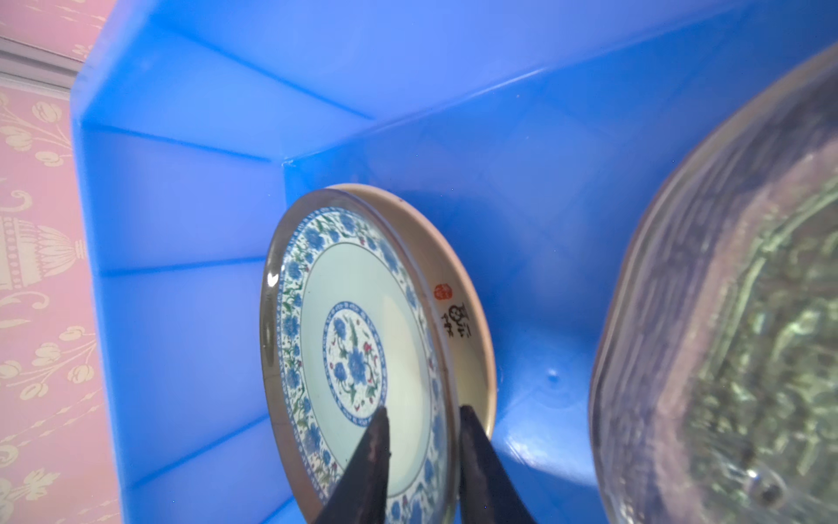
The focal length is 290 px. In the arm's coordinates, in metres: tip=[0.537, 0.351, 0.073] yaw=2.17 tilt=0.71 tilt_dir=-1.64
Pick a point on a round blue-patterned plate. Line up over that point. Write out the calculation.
Round blue-patterned plate: at (355, 344)
Going straight down, the gripper lands at: (452, 395)
Offset right in the picture ≈ -0.054 m
Offset up in the picture ≈ 0.008 m
Picture right, in the arm's axes = (cos(yaw), sin(yaw)) = (cos(2.17), sin(2.17)) = (-0.564, 0.826)
Picture up, in the arm's axes = (-sin(yaw), cos(yaw)) = (-0.826, -0.564)
Move = offset right × picture right + offset up × picture up = -0.054 × (-0.564, 0.826) + 0.008 × (-0.826, -0.564) = (0.024, -0.049) m
Target = tip + move = (0.537, 0.351) + (0.024, -0.049) = (0.561, 0.302) m
Distance to move = √(0.024² + (-0.049)²) = 0.055 m
Lined up already (within 0.02 m)? 0.055 ≥ 0.02, so no
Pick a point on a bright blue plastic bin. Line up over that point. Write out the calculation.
Bright blue plastic bin: at (181, 181)
Going straight down, the gripper lands at: (452, 395)
Offset right in the picture ≈ -0.142 m
Offset up in the picture ≈ 0.084 m
Picture right, in the arm's axes = (cos(yaw), sin(yaw)) = (cos(2.17), sin(2.17)) = (-0.564, 0.826)
Picture up, in the arm's axes = (-sin(yaw), cos(yaw)) = (-0.826, -0.564)
Move = offset right × picture right + offset up × picture up = -0.142 × (-0.564, 0.826) + 0.084 × (-0.826, -0.564) = (0.011, -0.165) m
Target = tip + move = (0.537, 0.351) + (0.011, -0.165) = (0.548, 0.186) m
Distance to move = √(0.011² + (-0.165)²) = 0.165 m
Lined up already (within 0.02 m)? 0.165 ≥ 0.02, so no
